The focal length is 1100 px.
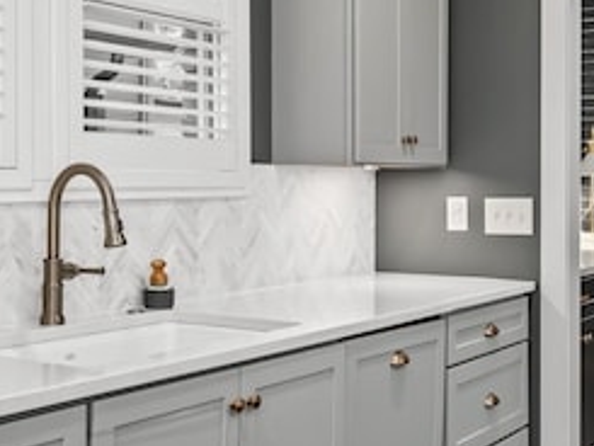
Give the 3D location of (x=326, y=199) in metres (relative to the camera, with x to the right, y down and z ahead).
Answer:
(0.10, -0.08, 3.99)

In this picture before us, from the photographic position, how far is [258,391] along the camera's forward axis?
252cm

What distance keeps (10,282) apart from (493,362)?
5.62 feet

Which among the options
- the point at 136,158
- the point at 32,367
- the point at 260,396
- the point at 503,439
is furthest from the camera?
the point at 503,439

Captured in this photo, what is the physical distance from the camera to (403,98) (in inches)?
150

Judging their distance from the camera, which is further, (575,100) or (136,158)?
(575,100)

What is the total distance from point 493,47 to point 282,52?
884mm

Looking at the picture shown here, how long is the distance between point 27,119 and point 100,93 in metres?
0.33

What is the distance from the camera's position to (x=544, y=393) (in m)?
3.98

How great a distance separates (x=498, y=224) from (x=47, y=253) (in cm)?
190

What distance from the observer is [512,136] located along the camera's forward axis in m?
4.02

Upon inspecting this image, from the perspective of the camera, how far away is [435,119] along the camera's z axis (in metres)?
4.03

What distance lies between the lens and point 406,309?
3.15 m

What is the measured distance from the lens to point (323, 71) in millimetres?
3551

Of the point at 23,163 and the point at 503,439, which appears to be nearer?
the point at 23,163

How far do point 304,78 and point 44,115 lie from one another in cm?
110

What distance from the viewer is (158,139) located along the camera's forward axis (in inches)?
124

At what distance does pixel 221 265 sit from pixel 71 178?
0.81 metres

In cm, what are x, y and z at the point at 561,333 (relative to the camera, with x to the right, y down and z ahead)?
(94, 39, 395)

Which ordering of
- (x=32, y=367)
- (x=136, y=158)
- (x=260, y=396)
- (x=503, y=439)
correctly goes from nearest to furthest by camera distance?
(x=32, y=367) → (x=260, y=396) → (x=136, y=158) → (x=503, y=439)

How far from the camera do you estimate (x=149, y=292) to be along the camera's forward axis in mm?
3077

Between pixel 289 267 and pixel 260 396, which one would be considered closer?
pixel 260 396

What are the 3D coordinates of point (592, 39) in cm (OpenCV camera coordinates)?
(188, -117, 702)
